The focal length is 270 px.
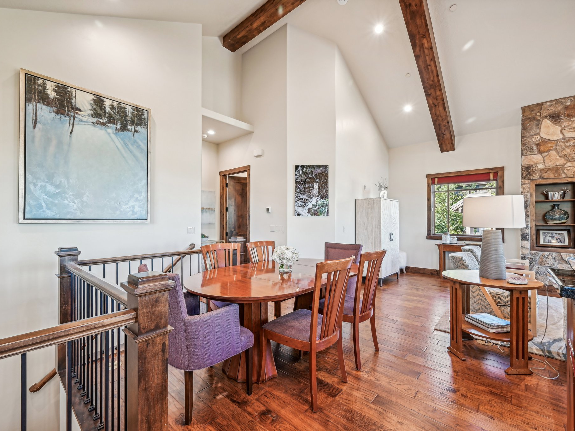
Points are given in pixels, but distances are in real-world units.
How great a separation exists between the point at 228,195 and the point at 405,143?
438 centimetres

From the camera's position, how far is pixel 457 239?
5935 millimetres

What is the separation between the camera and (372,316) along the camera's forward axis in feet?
8.36

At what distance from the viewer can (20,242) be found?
2.32m

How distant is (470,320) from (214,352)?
2404 mm

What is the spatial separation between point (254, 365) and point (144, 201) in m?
2.17

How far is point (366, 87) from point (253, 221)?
3458mm

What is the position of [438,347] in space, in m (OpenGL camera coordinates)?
(1.46, -1.28, -2.69)

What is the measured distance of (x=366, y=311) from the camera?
2.46 m

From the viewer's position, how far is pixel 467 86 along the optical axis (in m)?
4.92

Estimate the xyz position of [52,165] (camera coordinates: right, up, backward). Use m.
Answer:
(-2.19, 0.47, -2.46)

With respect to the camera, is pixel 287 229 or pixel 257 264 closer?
pixel 257 264

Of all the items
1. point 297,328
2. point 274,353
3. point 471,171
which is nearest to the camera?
point 297,328

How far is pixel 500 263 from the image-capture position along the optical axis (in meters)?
2.52

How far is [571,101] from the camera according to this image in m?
4.69

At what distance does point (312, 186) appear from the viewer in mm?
4656

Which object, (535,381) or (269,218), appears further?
(269,218)

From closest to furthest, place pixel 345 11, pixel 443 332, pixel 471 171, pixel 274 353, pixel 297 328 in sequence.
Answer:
1. pixel 297 328
2. pixel 274 353
3. pixel 443 332
4. pixel 345 11
5. pixel 471 171

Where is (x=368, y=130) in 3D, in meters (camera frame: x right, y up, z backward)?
(1.73, 1.82, -5.88)

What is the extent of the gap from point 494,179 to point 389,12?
152 inches

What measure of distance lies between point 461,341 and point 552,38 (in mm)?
4452

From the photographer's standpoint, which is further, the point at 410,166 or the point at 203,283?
the point at 410,166

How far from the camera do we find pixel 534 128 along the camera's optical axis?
4.99 metres
